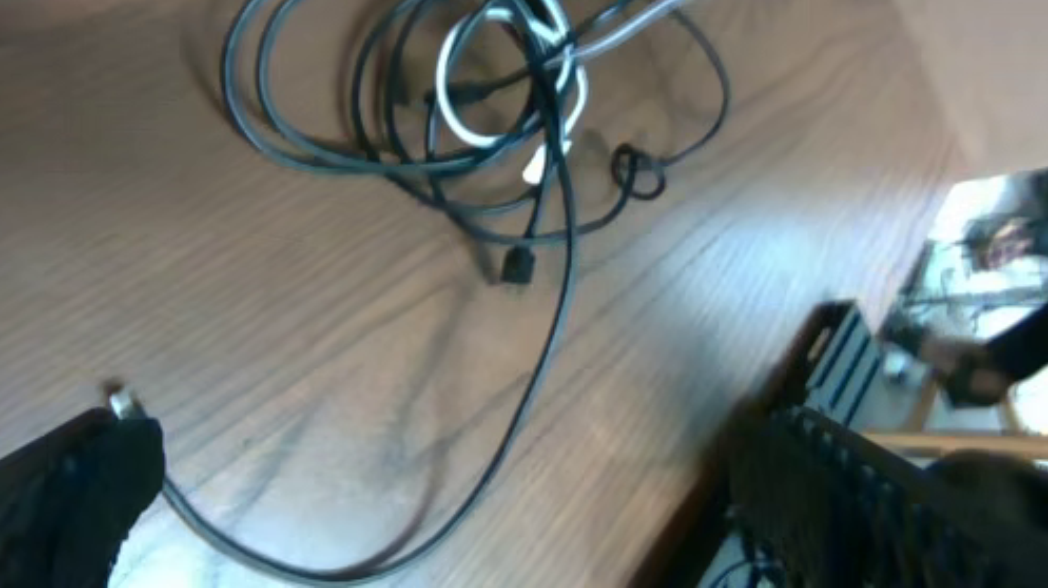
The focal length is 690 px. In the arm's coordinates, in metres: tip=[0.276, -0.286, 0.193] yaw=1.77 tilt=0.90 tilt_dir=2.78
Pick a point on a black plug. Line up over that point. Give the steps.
Black plug: at (517, 270)
Spot straight below the gripper: (155, 415)
Offset right in the image ≈ 0.168 m
Offset up in the image ≈ 0.071 m
Image right, in the arm's axes = (cos(yaw), sin(yaw)) = (cos(1.77), sin(1.77)) = (-0.198, 0.980)
Image up, in the arm's axes = (-sin(yaw), cos(yaw)) = (-0.980, -0.198)
Move = offset right × image right + offset up × image up = 0.168 × (-0.198, 0.980) + 0.071 × (-0.980, -0.198) = (-0.103, 0.151) m
Target = tip + move = (0.276, -0.286) + (-0.103, 0.151) = (0.173, -0.135) m
Distance to move = √((-0.103)² + 0.151²) = 0.183 m
Lined up before moving (within 0.02 m)? 0.183 ≥ 0.02, so no
